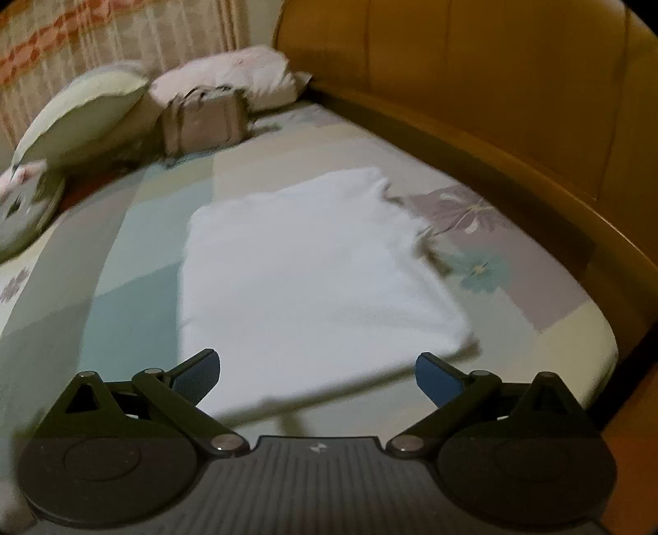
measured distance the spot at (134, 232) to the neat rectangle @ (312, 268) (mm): 319
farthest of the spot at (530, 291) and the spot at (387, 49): spot at (387, 49)
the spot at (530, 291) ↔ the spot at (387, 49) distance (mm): 479
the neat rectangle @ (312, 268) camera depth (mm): 244
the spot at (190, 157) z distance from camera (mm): 602
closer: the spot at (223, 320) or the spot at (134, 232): spot at (223, 320)
